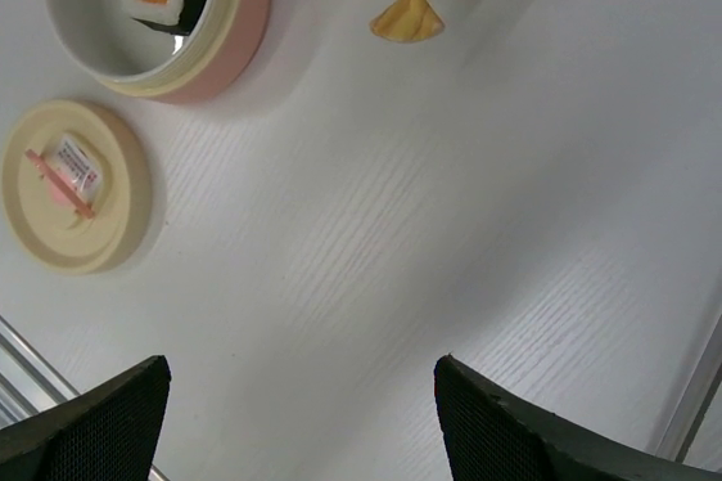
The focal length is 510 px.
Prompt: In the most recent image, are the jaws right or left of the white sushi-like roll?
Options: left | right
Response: right

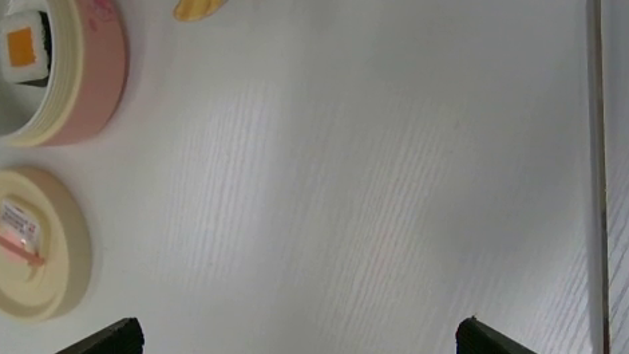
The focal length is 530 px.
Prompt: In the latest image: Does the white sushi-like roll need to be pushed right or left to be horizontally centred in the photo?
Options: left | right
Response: right

